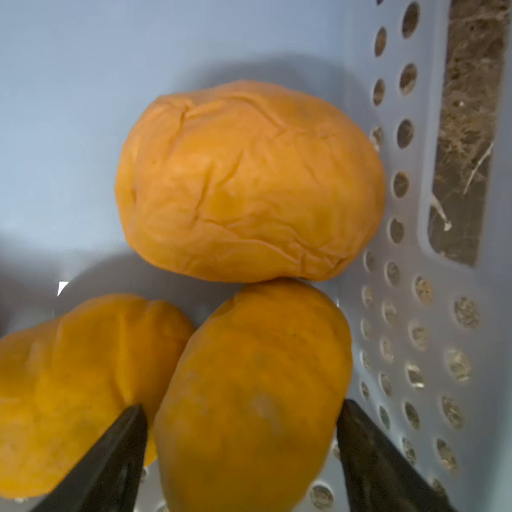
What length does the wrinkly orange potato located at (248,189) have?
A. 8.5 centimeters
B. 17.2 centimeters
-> A. 8.5 centimeters
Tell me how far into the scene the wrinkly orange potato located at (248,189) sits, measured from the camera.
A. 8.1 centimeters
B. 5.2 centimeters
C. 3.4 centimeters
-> A. 8.1 centimeters
